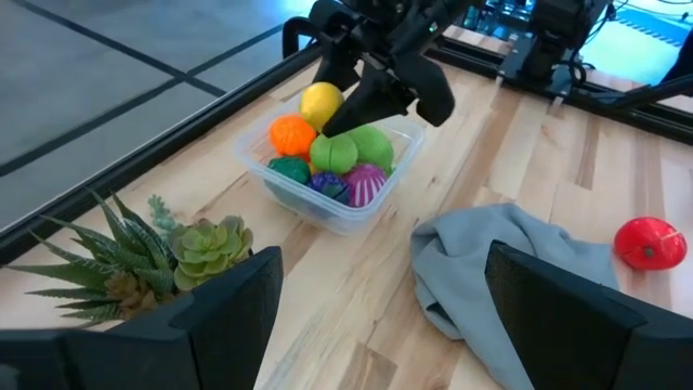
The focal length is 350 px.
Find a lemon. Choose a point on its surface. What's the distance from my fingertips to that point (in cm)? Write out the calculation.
Where the fingertips would meet: at (382, 259), depth ≈ 11.0 cm
Lemon: at (321, 105), depth ≈ 32.3 cm
Ahead = object depth − fingertip depth = 32.3 − 11.0 = 21.3 cm
Right of the fingertips ≈ -3.7 cm
Down from the fingertips ≈ -10.4 cm
Straight-line distance = √(ahead² + right² + down²) = √(21.3² + (-3.7)² + (-10.4)²) = 24.0 cm
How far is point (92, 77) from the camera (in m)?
2.046
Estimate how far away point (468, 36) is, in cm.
76.7
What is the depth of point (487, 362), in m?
0.291
